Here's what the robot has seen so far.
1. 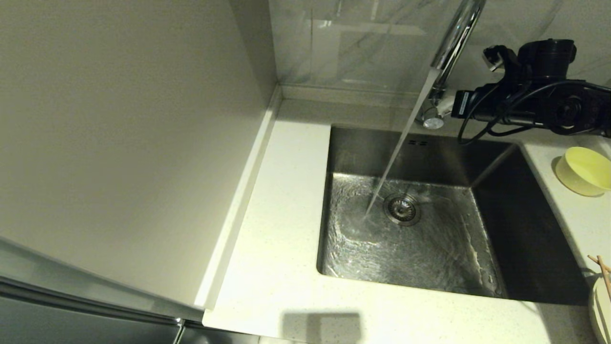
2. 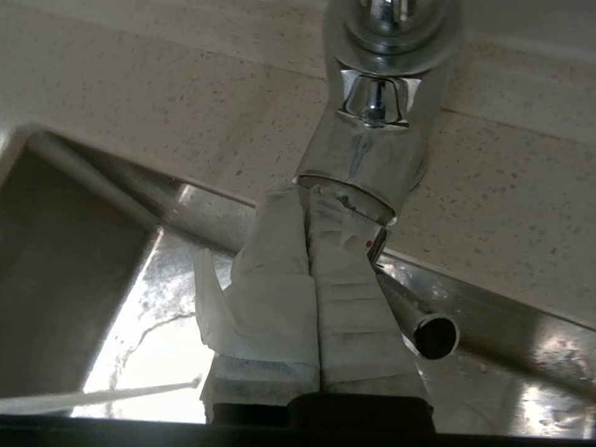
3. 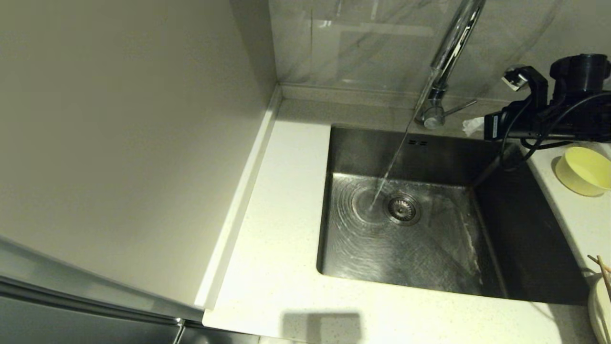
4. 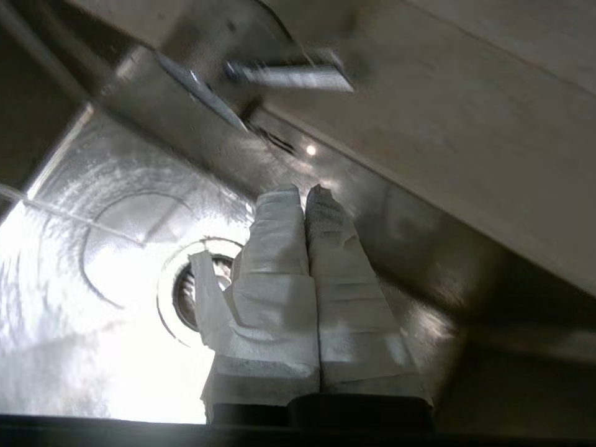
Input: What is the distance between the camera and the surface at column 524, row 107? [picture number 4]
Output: 21.6 cm
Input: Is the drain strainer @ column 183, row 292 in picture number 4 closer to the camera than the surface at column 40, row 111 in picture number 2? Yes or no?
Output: No
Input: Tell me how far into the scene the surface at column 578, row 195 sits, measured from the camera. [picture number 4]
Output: 21.1 cm
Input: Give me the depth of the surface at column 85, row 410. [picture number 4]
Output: 39.3 cm
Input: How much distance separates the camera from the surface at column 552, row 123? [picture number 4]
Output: 21.5 cm
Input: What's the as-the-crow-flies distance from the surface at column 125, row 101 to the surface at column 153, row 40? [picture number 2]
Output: 5.0 cm
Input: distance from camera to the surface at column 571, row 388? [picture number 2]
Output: 37.2 cm
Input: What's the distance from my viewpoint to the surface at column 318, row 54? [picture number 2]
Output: 25.4 cm
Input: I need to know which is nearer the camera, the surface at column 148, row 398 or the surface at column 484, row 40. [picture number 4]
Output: The surface at column 484, row 40
